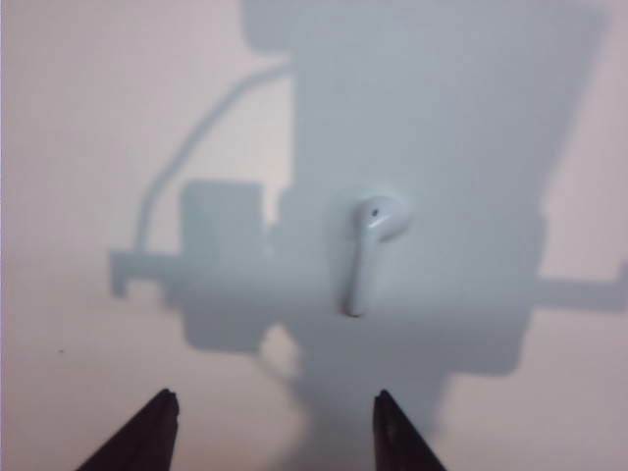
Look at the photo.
Input: How much distance separates the camera from pixel 422,363? Round it.
Output: 6 inches
Input: which one closer to camera, pixel 258,15 or pixel 34,414?
Output: Pixel 258,15
Input: How much distance separates the camera from pixel 78,198? Round it.
Output: 7 inches
Input: How far is pixel 164,152 from me, looking through this camera? Round it.
Output: 6 inches
